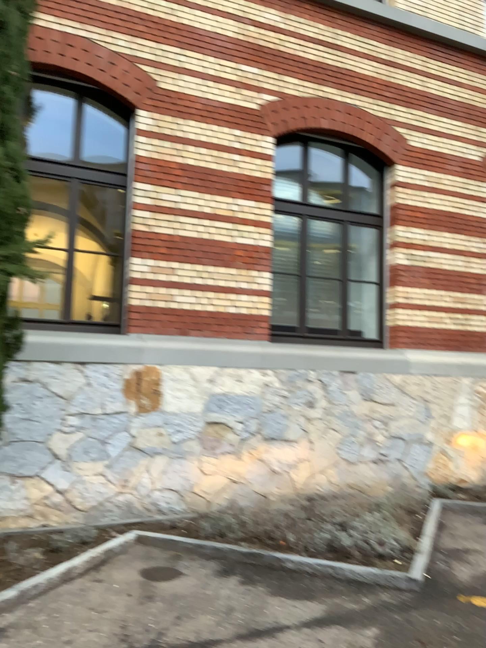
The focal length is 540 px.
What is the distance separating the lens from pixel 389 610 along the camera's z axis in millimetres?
3273

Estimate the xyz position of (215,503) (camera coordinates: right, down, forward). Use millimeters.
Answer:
(-240, 1669, 4828)

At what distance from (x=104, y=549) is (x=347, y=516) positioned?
1.98m

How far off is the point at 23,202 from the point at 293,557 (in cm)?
318

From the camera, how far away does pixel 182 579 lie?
12.4 feet

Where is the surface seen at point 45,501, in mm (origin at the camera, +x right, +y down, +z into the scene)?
(-1743, 1634, 4793)

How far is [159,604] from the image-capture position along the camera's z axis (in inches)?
132

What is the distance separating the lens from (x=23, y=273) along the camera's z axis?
3.58 metres

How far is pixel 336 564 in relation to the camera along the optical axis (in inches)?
154

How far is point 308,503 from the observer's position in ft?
15.5

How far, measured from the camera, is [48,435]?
4.90 meters

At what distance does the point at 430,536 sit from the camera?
14.2 feet

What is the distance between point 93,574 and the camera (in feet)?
12.7

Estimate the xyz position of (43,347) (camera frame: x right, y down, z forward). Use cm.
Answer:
(-183, 27, 497)
